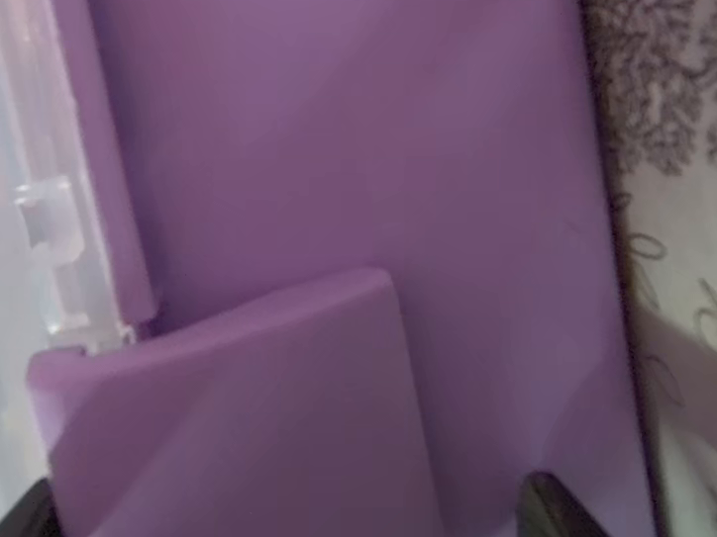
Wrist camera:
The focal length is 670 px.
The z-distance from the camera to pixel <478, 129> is 9.2 centimetres.
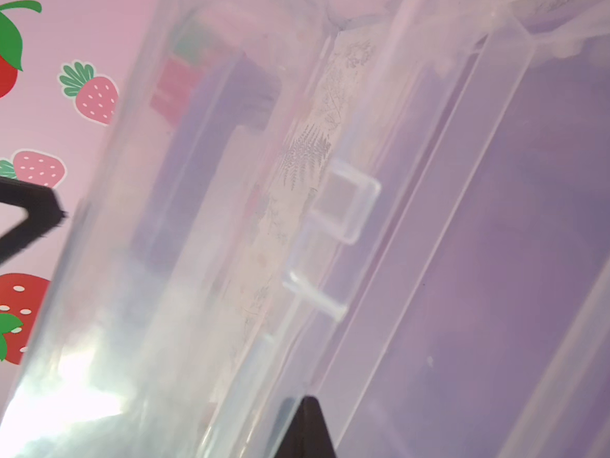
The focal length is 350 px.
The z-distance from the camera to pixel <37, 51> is 49.4 centimetres.
